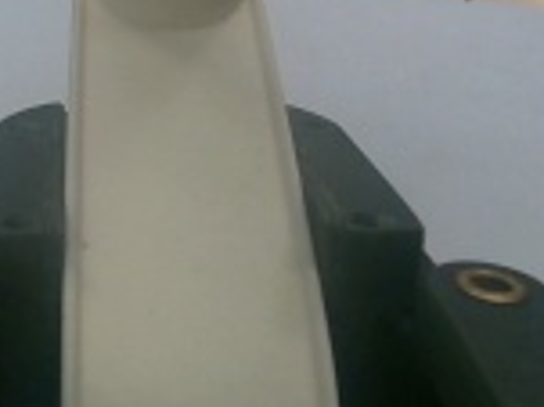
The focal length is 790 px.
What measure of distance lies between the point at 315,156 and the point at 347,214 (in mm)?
14

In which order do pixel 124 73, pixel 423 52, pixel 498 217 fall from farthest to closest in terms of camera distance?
pixel 423 52, pixel 498 217, pixel 124 73

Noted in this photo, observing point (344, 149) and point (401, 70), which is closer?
point (344, 149)

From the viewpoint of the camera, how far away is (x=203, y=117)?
9.2 centimetres

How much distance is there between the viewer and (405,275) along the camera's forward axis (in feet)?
0.28

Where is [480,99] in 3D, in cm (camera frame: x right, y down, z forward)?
(7.6, -3.9, 31.4)

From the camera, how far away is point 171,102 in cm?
9.3

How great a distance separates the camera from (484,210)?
0.896ft

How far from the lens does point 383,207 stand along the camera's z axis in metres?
0.09

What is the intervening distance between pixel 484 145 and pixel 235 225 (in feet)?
0.74

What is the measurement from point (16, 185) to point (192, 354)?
0.03 m

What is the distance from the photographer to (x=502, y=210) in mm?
274

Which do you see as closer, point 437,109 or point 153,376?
point 153,376

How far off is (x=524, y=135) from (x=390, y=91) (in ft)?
0.16

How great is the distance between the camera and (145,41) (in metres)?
0.10

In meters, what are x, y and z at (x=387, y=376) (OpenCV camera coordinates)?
(0.011, 0.018, 0.087)

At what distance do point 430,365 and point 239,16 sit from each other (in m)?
0.05

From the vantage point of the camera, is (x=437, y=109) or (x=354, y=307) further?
(x=437, y=109)

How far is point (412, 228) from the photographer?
8.3 centimetres

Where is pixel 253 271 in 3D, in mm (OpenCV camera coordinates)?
(-2, 7, 80)

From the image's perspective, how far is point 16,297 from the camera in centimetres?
7.7

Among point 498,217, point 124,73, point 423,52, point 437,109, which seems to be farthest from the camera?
point 423,52
